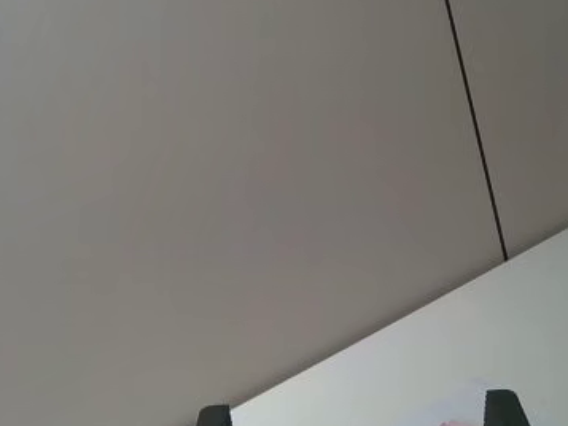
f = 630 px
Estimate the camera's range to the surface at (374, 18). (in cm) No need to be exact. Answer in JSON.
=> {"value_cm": 51}
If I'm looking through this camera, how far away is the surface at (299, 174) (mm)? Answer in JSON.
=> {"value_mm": 508}
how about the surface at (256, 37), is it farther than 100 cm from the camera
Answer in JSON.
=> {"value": false}
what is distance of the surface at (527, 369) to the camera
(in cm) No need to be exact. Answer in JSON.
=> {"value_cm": 44}
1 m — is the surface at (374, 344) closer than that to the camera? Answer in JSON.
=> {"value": true}
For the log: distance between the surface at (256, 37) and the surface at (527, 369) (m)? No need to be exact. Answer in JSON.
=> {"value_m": 0.32}
